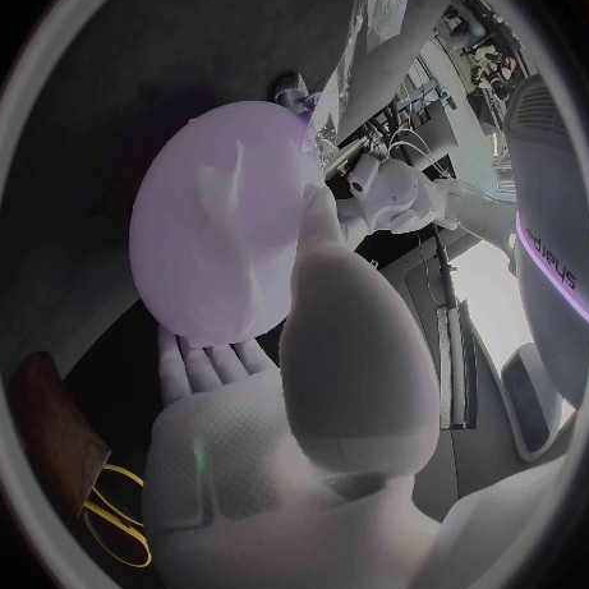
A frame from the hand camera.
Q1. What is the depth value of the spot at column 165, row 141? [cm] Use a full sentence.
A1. From where the picture was taken, the spot at column 165, row 141 is about 8.2 cm away.

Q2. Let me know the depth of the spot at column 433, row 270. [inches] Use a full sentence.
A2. Relative to the camera, the spot at column 433, row 270 sits at a depth of 70.3 in.

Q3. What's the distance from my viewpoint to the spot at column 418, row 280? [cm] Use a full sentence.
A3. From the lens, the spot at column 418, row 280 is about 191.2 cm away.

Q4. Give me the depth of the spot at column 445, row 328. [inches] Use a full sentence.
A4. The spot at column 445, row 328 has a depth from the camera of 18.6 in.

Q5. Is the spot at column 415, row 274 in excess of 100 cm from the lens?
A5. Yes.

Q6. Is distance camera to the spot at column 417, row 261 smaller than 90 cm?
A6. No.

